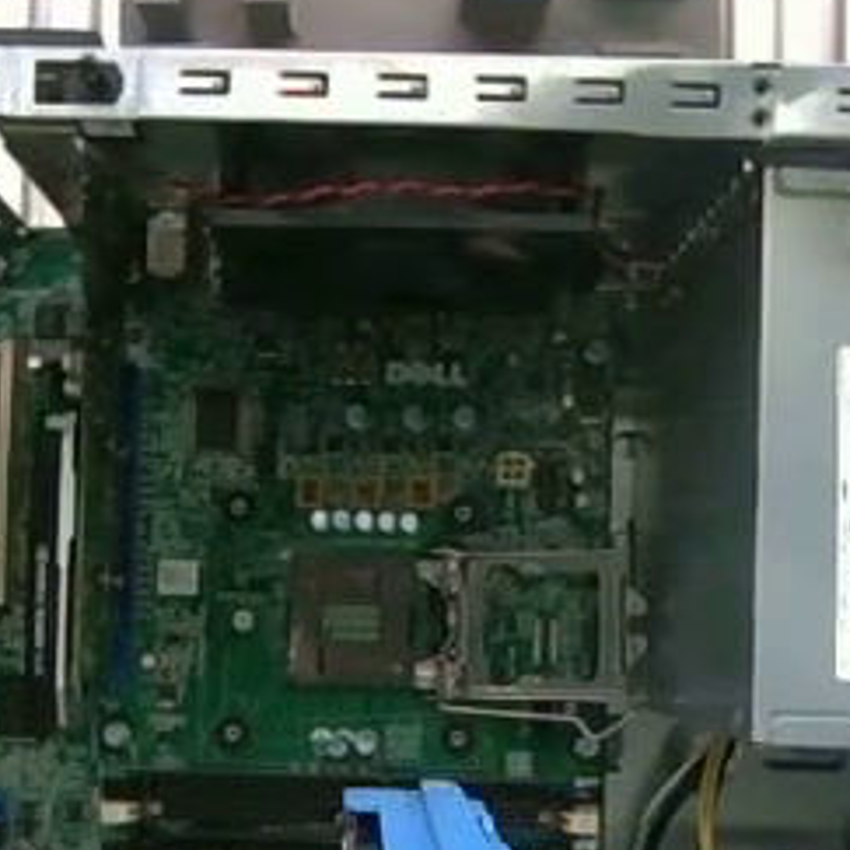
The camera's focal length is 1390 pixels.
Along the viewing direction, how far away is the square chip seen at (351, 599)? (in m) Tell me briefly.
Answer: The camera sees the square chip seen at (351, 599) at a depth of 0.460 m.
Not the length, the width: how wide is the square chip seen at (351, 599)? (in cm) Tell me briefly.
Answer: Width-wise, the square chip seen at (351, 599) comes in at 3.9 cm.
